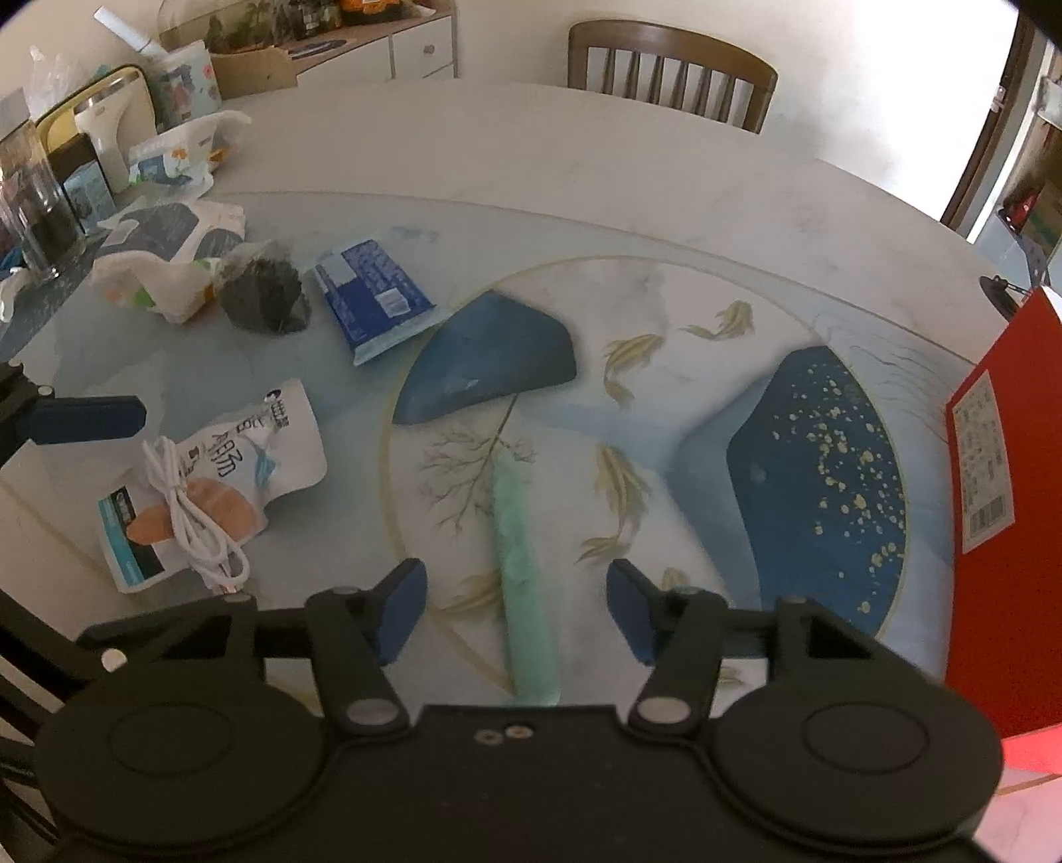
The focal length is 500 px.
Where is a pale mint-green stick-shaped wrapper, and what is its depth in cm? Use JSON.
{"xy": [532, 648], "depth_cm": 15.4}
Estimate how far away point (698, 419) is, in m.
0.208
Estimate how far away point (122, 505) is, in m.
0.163
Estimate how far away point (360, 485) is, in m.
0.187
